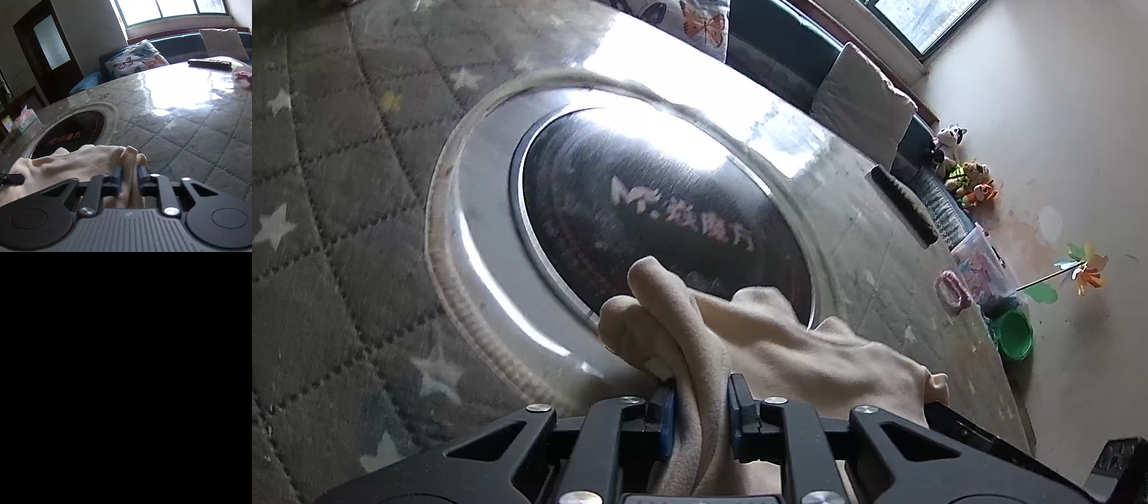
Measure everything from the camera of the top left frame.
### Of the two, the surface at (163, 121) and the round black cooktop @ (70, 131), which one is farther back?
round black cooktop @ (70, 131)

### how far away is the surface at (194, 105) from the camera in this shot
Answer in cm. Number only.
25.5

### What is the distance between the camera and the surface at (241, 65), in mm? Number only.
341

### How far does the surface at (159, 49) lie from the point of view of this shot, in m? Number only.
1.595

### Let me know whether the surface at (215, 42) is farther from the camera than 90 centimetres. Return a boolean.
True

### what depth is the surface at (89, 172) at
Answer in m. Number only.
0.163

